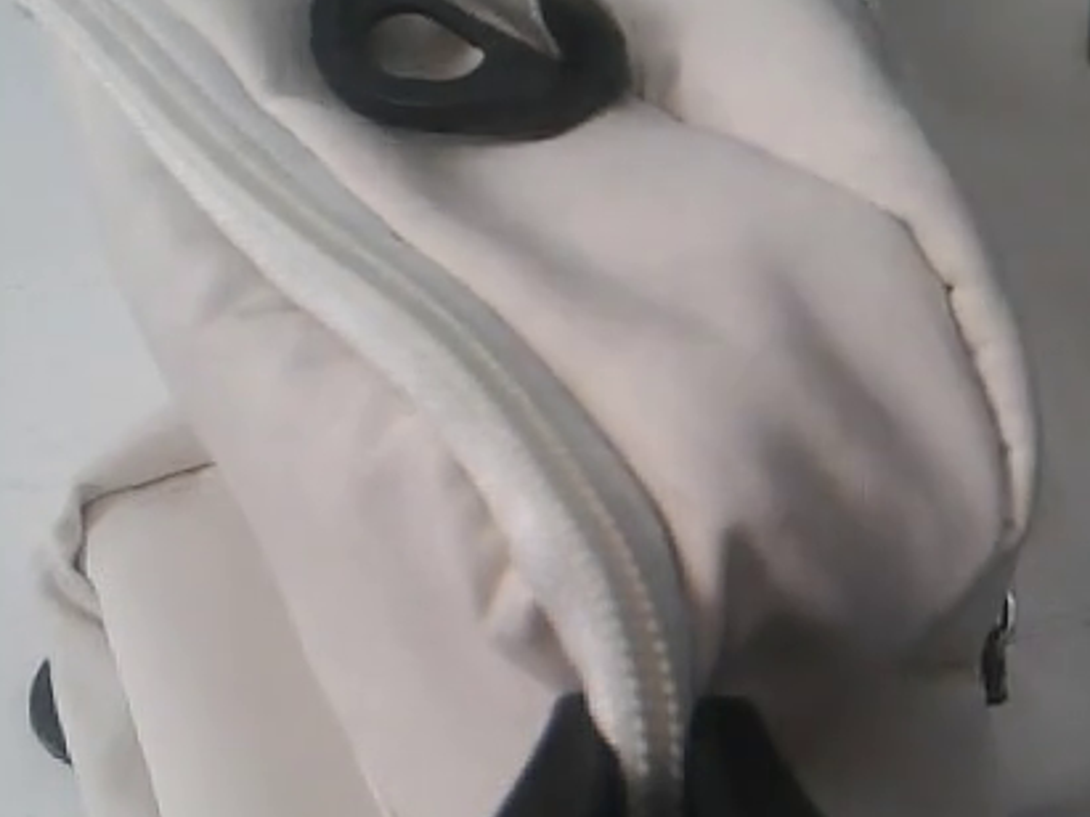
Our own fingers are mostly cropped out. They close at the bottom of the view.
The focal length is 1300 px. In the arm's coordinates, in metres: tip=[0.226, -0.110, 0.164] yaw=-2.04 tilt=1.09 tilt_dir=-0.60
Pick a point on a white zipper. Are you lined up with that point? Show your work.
White zipper: at (584, 531)
Spot straight below the gripper: (657, 792)
Gap right in the picture ≈ -0.013 m
Gap up in the picture ≈ 0.010 m
Picture right, in the arm's axes = (cos(yaw), sin(yaw)) = (cos(-2.04), sin(-2.04)) = (-0.452, -0.892)
Picture up, in the arm's axes = (-sin(yaw), cos(yaw)) = (0.892, -0.452)
Move = gap right × picture right + gap up × picture up = -0.013 × (-0.452, -0.892) + 0.010 × (0.892, -0.452) = (0.015, 0.007) m
Goal = tip + move = (0.226, -0.110) + (0.015, 0.007) = (0.241, -0.103) m
Distance to move = √(0.015² + 0.007²) = 0.017 m
Lined up (within 0.02 m)? 0.017 < 0.02, so yes
